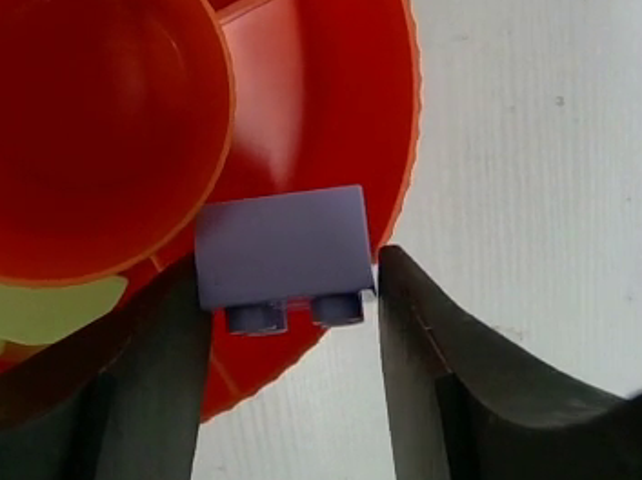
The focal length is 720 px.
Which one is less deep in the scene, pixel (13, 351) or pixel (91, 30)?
pixel (13, 351)

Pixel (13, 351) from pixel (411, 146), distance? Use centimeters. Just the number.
9.8

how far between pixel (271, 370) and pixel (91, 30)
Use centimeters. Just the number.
10.5

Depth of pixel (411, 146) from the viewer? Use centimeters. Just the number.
15.7

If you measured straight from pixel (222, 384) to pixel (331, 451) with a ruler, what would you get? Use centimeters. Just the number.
12.7

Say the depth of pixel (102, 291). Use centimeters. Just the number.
15.2

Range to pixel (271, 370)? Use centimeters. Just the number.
16.1

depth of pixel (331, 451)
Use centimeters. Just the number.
27.5

